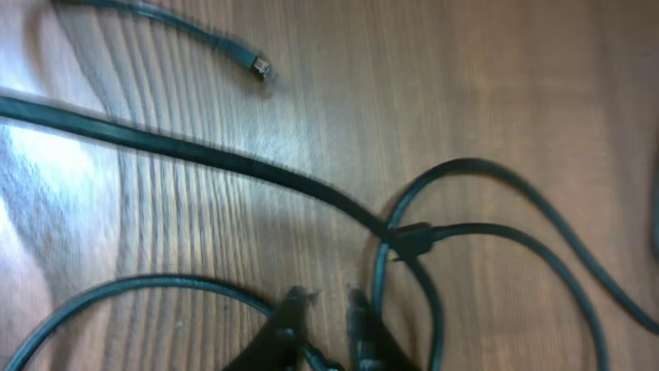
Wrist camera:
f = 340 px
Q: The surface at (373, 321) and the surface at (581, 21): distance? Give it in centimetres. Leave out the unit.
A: 25.0
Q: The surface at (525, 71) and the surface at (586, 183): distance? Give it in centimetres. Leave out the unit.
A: 7.9
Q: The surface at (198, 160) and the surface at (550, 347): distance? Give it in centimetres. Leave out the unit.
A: 21.5
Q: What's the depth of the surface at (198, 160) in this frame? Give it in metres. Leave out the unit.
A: 0.154
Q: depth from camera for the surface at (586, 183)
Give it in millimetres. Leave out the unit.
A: 203
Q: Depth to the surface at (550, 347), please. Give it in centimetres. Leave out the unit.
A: 18.7
